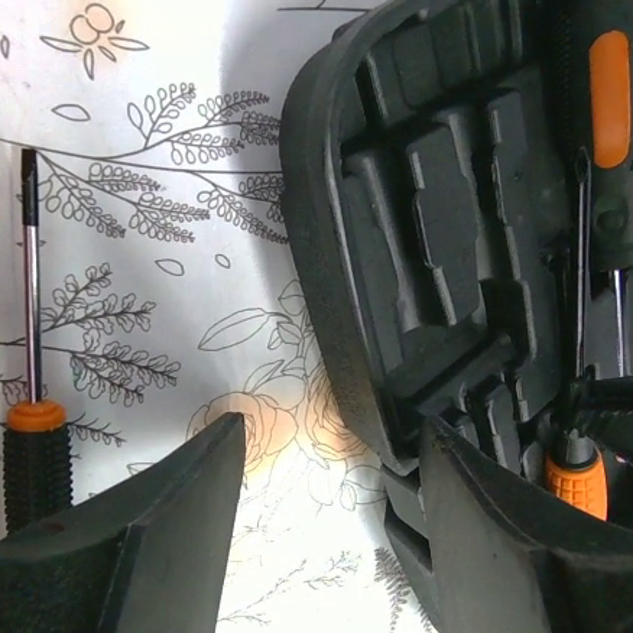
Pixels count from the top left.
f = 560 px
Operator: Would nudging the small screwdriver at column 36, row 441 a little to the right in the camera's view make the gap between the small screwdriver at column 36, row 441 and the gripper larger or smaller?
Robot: smaller
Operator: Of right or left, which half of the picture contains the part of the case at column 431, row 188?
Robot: right
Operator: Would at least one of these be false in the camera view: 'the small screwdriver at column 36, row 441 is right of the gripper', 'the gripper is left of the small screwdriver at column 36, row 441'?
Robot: yes
